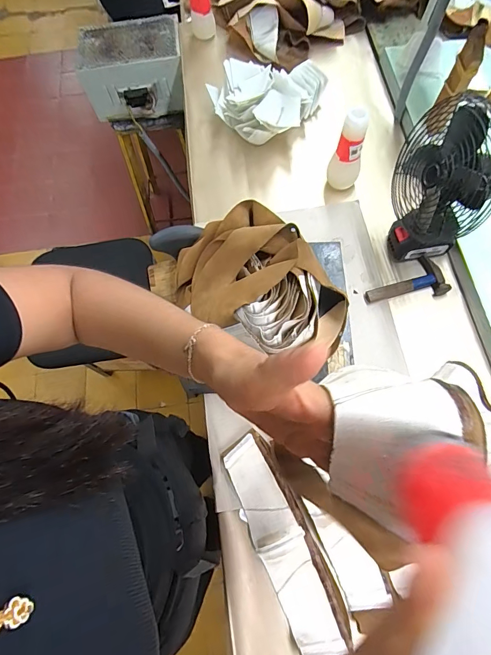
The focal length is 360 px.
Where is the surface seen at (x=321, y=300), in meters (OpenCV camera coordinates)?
(0.154, -0.053, 0.718)

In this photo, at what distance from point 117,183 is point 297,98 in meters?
1.051

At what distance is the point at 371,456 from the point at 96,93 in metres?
1.276

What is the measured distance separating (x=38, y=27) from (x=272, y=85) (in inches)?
82.11

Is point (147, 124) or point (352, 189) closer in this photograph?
point (352, 189)

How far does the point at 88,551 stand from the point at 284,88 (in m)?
0.900

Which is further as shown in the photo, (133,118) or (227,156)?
(133,118)

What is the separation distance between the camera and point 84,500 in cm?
23.5

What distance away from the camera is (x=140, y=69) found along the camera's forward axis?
1.018m

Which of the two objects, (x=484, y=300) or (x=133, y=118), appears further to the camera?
(x=133, y=118)

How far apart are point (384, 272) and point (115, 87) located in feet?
3.099

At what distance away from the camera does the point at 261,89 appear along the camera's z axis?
2.753 feet

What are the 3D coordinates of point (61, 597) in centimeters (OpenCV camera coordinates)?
(-10.3, 15.1, 20.2)

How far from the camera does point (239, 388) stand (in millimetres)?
199

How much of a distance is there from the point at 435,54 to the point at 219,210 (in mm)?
657

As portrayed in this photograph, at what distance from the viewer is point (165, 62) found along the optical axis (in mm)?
999

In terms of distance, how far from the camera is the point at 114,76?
1.032 meters

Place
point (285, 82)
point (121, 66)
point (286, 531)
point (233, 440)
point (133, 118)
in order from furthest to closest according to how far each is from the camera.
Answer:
point (133, 118) > point (121, 66) > point (285, 82) > point (233, 440) > point (286, 531)

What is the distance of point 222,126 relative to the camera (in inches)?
34.98

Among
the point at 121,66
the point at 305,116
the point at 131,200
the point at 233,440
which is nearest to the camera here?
the point at 233,440

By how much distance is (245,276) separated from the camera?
65.7cm

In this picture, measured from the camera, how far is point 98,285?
0.324m

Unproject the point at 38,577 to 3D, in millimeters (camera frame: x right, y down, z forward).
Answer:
(-112, 135, 195)
